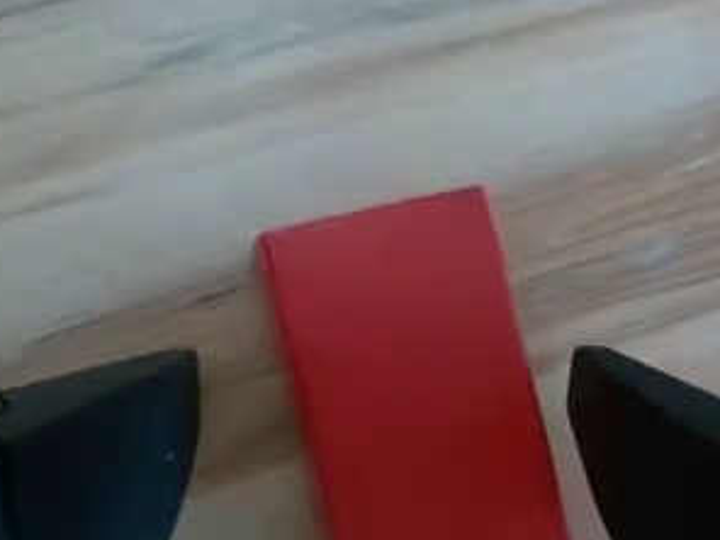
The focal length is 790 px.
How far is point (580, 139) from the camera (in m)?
0.119
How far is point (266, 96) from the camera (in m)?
0.113
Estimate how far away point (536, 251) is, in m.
0.117
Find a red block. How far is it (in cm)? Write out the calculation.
Position in the image: (405, 358)
Edges: (313, 467), (538, 413)
Span in the image = √((538 - 313)² + (467 - 413)²) = 231 px
Physical span ≈ 3.0 cm
Distance from the camera = focal length × physical span / span in the image = 790 × 3.0 / 231 = 10.3 cm
